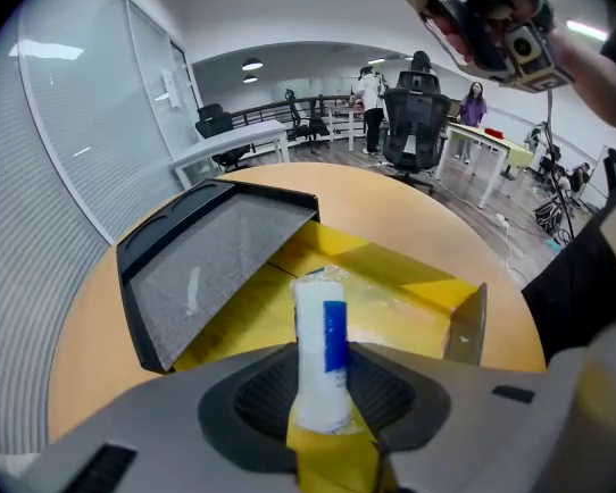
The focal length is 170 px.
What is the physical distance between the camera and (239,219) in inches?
7.96

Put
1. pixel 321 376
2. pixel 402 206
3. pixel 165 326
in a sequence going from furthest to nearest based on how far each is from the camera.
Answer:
1. pixel 402 206
2. pixel 165 326
3. pixel 321 376

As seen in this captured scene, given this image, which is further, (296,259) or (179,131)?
(179,131)

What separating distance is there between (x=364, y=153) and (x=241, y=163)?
2187 millimetres

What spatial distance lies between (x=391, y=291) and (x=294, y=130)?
3.58m

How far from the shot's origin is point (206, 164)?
2061 mm

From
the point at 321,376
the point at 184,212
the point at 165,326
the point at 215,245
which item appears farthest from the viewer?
the point at 184,212

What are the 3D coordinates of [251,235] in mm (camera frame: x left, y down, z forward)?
(60, -12, 180)

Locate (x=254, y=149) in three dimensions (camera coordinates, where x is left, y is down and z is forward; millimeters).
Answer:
(1052, -1900, 3081)

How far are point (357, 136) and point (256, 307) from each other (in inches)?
174.25

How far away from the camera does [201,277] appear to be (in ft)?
0.49

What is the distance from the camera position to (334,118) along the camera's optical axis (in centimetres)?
346.7

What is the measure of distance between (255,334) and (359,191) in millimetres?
319

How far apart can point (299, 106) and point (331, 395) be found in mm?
4238

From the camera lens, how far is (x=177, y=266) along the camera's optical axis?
0.16 meters

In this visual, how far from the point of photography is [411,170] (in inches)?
53.44

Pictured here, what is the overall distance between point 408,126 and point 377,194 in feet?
4.51

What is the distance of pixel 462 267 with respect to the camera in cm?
17.9

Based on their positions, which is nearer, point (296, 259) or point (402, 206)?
point (296, 259)

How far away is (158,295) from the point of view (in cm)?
14.0

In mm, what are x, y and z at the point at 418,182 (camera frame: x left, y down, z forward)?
(-1212, -733, 1651)

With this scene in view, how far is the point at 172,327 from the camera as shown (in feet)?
0.38

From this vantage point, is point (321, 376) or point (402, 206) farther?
point (402, 206)
